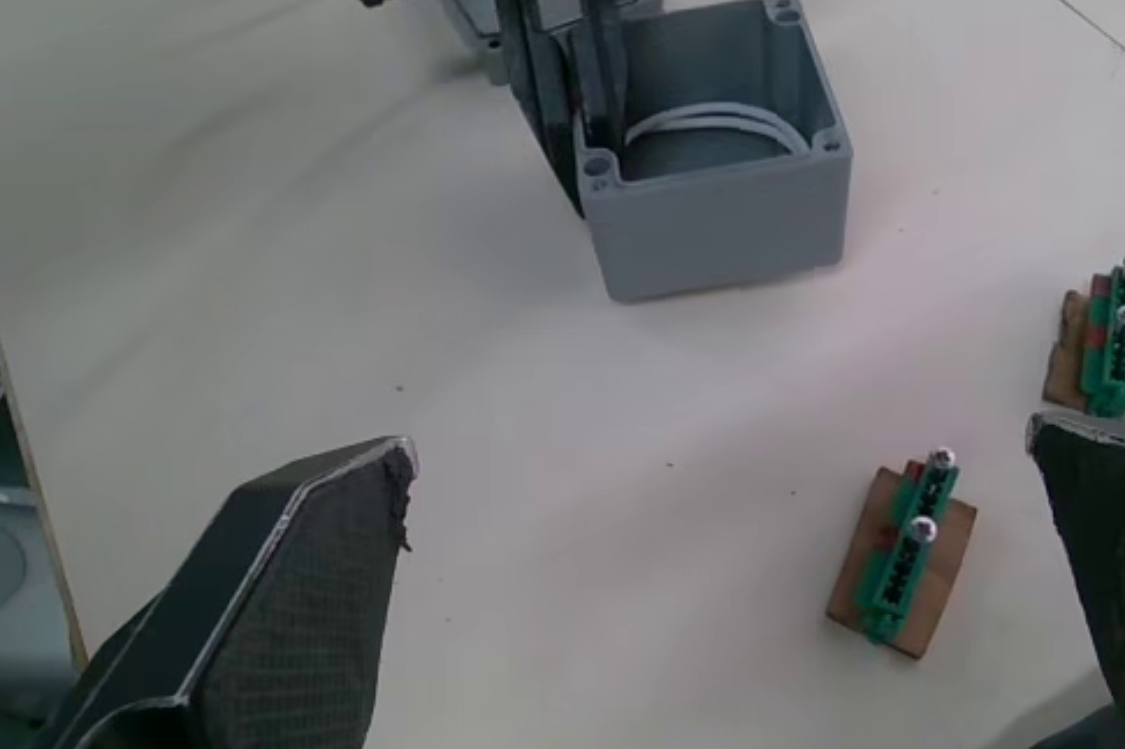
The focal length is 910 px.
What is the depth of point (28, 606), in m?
0.38
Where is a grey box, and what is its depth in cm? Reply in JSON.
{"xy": [690, 209], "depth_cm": 23.9}
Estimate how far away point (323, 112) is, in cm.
32.1
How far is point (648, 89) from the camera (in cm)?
28.7
